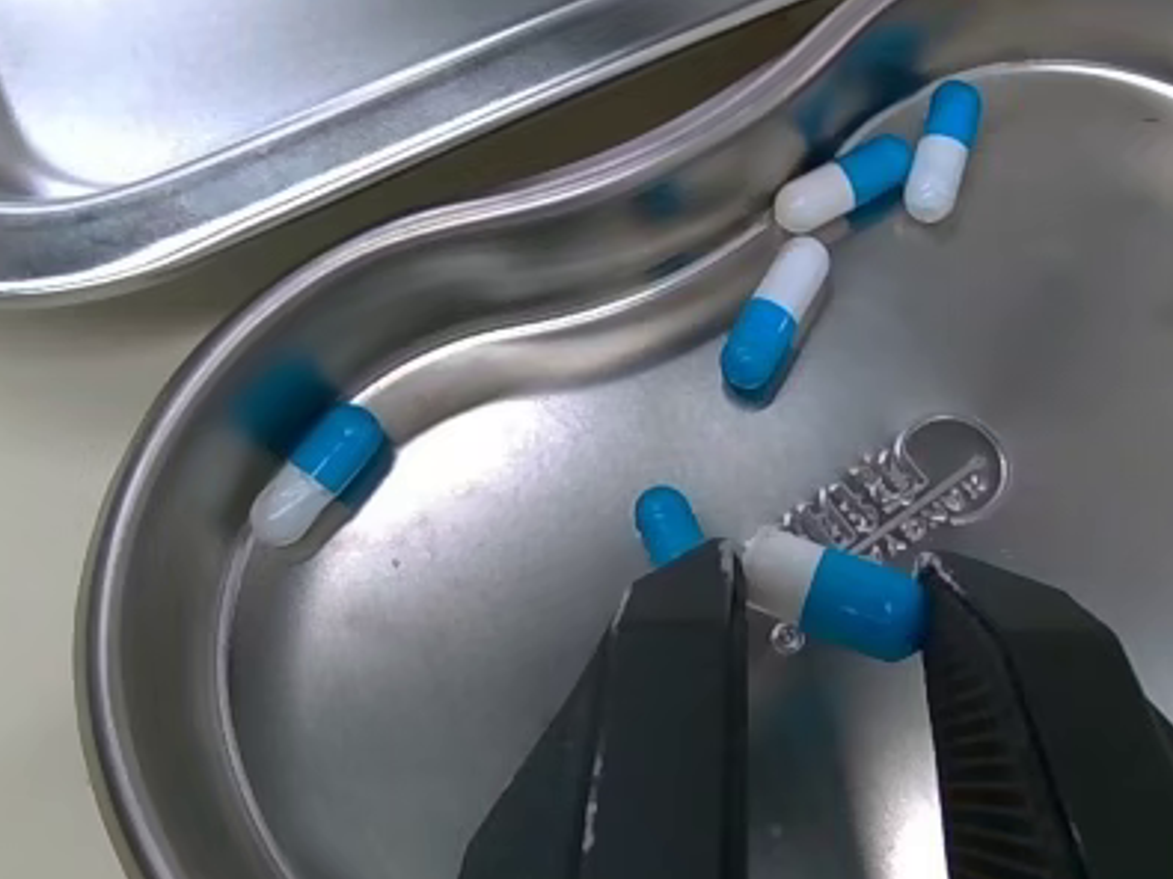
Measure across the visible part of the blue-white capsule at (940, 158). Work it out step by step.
True size ≈ 2.1 cm
Edges: (922, 221), (963, 84)
Size in the image = √((963 - 922)² + (221 - 84)²) = 143 px
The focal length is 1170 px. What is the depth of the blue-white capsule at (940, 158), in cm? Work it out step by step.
Distance from the camera = focal length × true size / size in the image = 1170 × 2.1 / 143 = 17.2 cm
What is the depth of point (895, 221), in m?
0.162
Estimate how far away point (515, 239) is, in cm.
13.9
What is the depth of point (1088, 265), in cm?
16.0
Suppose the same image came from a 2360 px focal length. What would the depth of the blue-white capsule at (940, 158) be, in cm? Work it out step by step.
Distance from the camera = focal length × true size / size in the image = 2360 × 2.1 / 143 = 34.7 cm
